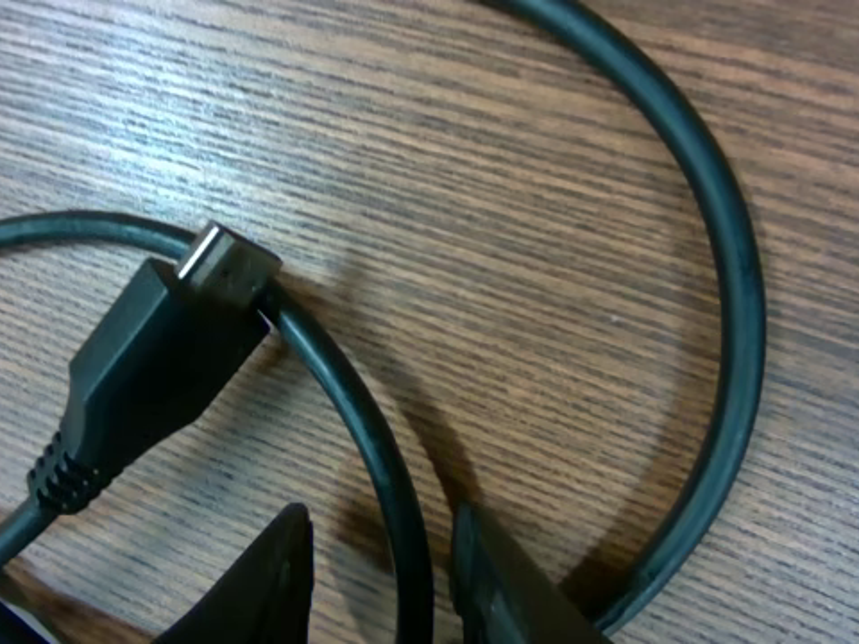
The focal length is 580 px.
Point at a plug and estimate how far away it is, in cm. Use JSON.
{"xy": [178, 333], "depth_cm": 8.2}
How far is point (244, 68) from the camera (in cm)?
10.4
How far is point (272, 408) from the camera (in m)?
0.105
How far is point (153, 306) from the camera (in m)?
0.079
